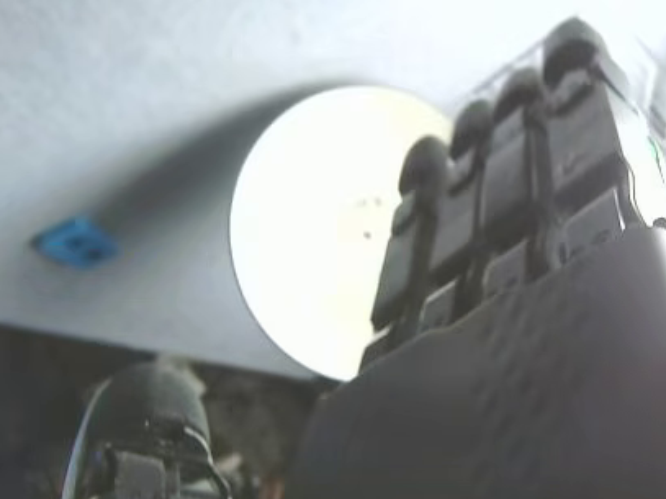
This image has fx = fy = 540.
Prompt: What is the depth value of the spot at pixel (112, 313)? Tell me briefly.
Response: I'd estimate 44.8 centimetres.

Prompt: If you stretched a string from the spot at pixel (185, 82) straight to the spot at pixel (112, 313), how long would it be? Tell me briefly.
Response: approx 22.9 centimetres

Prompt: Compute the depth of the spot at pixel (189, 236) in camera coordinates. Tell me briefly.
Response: The spot at pixel (189, 236) sits about 40.7 centimetres away.

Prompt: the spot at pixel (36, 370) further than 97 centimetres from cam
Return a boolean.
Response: true

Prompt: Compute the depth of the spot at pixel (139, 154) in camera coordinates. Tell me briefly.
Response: Roughly 31.6 centimetres.

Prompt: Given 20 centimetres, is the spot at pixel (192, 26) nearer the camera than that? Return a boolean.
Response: false

